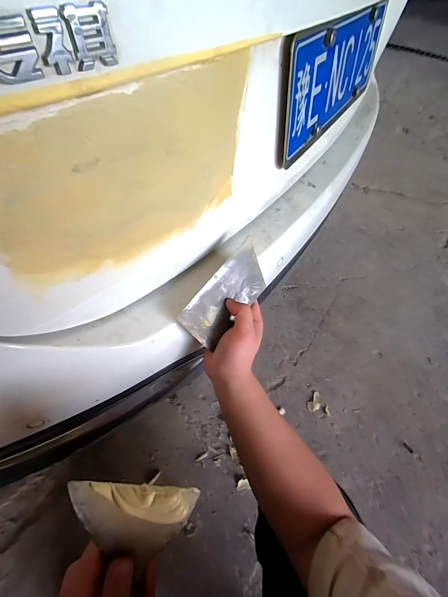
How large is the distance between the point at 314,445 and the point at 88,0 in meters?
1.074

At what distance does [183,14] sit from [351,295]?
126.9 centimetres

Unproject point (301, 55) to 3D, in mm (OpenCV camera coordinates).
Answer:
(98, -306, 356)

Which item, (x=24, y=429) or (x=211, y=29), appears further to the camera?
(x=24, y=429)

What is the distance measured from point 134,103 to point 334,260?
1601mm

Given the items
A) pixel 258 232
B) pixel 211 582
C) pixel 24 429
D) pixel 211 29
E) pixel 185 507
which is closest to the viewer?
pixel 211 29

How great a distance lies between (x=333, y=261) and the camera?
5.304 ft

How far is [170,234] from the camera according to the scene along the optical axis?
0.306m

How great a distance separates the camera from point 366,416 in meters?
0.987

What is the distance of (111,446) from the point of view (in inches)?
36.06

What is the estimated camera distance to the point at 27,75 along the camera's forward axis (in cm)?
14.1

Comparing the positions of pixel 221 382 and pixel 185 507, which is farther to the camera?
pixel 221 382

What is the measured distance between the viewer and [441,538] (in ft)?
2.587

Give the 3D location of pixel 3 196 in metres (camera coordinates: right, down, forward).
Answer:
(-0.133, -0.062, 0.171)

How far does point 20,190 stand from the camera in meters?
0.174

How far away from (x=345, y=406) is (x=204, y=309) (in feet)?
2.871

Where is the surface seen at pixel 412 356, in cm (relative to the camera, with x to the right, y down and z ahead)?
(75.3, 23.2, 113.0)

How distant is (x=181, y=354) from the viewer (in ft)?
1.326

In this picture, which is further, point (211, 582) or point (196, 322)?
point (211, 582)

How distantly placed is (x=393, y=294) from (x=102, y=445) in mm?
1304

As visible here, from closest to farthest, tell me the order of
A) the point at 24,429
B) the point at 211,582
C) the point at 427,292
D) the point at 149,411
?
the point at 24,429
the point at 211,582
the point at 149,411
the point at 427,292

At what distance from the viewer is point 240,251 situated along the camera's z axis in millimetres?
375

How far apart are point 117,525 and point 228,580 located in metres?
0.710
